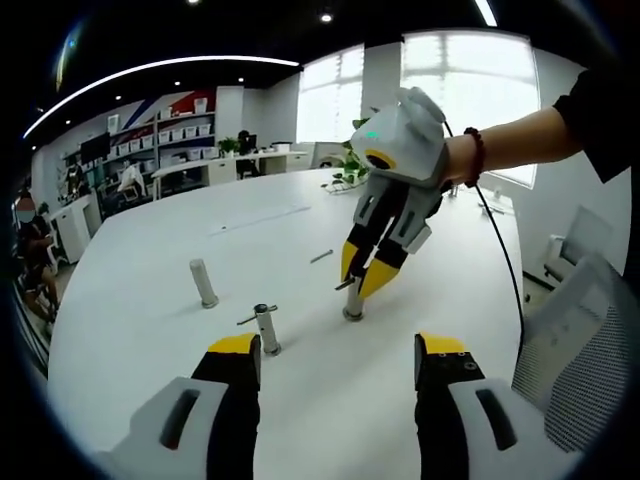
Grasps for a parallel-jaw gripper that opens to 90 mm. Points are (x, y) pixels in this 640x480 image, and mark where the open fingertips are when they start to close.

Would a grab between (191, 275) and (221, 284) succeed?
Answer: Yes

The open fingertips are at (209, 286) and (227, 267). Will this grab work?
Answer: No

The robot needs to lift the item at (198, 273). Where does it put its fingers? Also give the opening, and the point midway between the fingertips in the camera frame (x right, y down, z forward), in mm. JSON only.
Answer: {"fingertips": [[188, 287], [217, 277]], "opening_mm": 41, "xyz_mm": [-163, 49, 226]}

